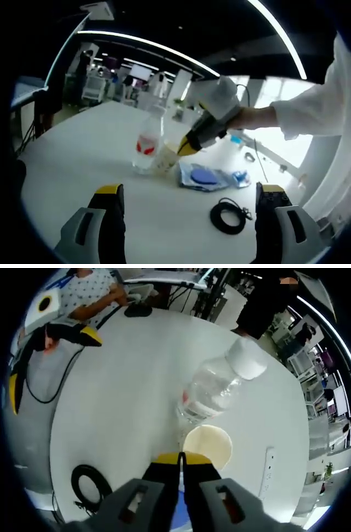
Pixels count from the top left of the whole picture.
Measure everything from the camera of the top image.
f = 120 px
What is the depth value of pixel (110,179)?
Approximately 21 cm.
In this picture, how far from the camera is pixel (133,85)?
Approximately 292 cm.
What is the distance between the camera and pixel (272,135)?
Approximately 205 cm.
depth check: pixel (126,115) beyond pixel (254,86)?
No.
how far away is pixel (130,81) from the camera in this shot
Approximately 257 cm.
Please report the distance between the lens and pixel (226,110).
Approximately 21 cm.
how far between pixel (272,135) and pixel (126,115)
Approximately 266 cm.
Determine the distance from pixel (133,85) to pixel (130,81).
Approximately 36 cm.
